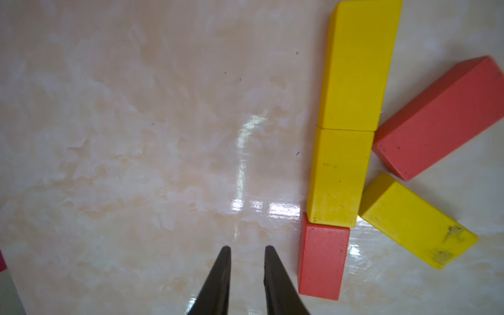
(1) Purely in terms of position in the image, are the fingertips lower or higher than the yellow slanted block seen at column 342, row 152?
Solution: Lower
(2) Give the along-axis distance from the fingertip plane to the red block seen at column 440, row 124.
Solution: Around 2.7 centimeters
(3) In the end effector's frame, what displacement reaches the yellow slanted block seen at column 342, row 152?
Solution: 5.6 centimeters to the right, 4.2 centimeters up, 3.2 centimeters forward
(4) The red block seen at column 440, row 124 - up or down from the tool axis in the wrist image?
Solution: Up
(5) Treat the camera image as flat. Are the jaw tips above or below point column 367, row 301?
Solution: Above
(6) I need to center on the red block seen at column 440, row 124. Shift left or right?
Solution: Right
